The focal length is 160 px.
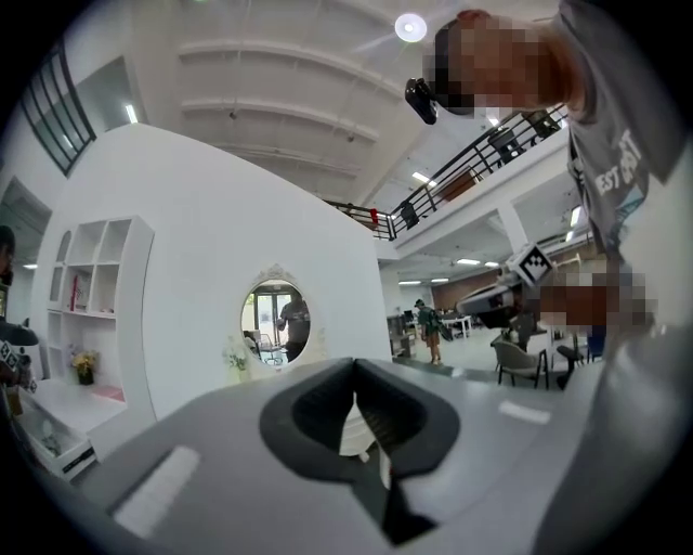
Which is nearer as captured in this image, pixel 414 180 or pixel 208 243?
pixel 208 243

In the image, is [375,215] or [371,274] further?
[375,215]

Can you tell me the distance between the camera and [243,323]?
93.9 centimetres

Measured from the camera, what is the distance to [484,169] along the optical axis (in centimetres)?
216.4

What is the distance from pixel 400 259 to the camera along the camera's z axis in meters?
4.578

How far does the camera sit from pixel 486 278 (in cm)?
618.5

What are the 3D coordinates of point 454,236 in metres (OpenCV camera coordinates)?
(2.355, -0.899, 3.260)

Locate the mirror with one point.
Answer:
[274,322]

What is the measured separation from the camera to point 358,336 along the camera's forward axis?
1.295 m

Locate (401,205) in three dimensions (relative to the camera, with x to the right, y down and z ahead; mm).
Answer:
(1521, -2107, 4477)

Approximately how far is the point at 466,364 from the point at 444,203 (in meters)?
3.709

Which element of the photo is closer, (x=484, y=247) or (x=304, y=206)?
(x=304, y=206)

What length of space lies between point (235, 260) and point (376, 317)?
1.232 m

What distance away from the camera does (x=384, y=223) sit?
489.7 cm

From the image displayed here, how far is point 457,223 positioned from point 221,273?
140.03 inches

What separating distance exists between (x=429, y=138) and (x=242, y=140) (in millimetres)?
5705

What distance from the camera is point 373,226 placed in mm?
4437

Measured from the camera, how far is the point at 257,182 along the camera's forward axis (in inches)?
49.19
